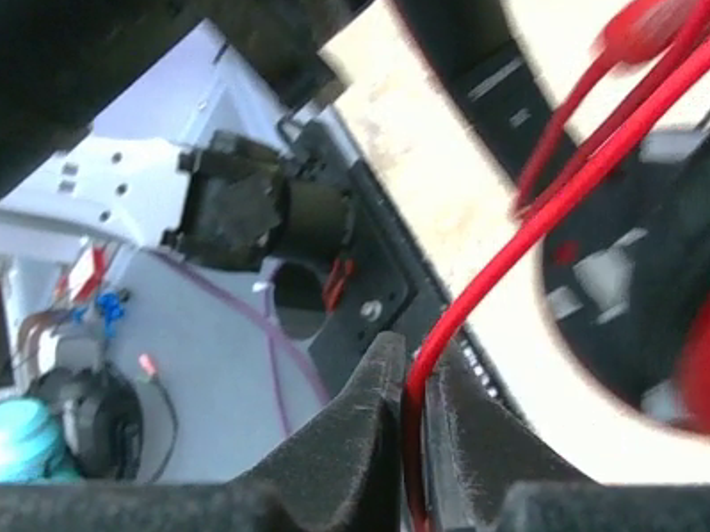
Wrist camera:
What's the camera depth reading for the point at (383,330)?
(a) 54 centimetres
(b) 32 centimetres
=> a
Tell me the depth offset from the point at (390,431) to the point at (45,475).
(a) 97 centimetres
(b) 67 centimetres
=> b
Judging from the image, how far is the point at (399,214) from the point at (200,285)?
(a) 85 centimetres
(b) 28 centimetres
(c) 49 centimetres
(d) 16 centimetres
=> b
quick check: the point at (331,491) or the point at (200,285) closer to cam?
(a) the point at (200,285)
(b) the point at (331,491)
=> b
